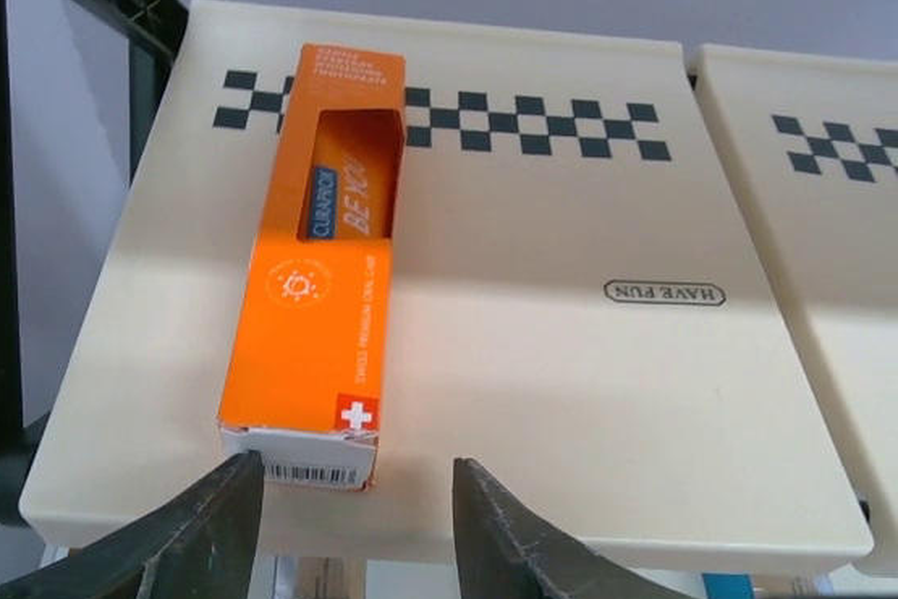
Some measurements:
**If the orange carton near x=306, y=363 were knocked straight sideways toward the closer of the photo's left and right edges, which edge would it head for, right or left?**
Left.

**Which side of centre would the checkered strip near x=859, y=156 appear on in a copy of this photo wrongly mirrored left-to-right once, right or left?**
Left.

